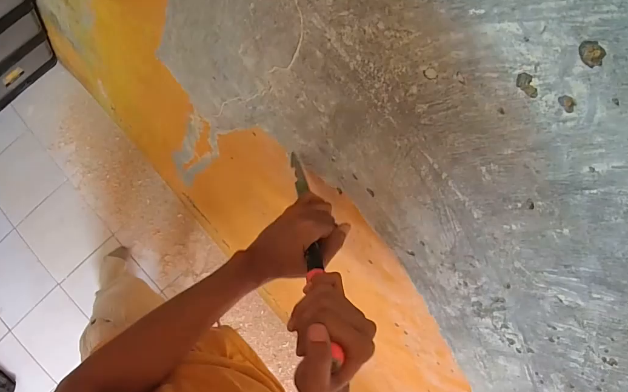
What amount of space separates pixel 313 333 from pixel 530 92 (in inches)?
9.92

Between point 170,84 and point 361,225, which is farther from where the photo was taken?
point 170,84

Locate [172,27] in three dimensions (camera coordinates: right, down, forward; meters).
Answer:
(-0.207, -0.281, 0.526)

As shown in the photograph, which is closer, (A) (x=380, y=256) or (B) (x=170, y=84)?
(A) (x=380, y=256)

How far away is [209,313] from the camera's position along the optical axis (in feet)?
1.31

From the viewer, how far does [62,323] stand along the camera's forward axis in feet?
3.74

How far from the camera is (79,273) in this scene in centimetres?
120.2

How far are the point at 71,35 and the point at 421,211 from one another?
1166 mm

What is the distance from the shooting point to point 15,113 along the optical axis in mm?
1183

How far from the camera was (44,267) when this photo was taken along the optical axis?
114.7 centimetres

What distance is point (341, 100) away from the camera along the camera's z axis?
1.311 feet

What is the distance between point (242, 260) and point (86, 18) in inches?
31.15

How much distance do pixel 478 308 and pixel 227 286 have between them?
32.2cm

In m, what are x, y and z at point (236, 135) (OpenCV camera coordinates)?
(-0.136, -0.112, 0.664)

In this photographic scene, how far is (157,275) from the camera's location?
132.9 cm

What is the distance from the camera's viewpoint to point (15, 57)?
3.239ft

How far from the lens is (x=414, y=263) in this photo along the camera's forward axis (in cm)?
50.2

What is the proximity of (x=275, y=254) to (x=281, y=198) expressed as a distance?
26.2cm

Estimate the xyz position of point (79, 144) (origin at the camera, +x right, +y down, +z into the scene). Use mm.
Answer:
(-919, -247, 1281)

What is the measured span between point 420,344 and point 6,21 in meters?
1.45
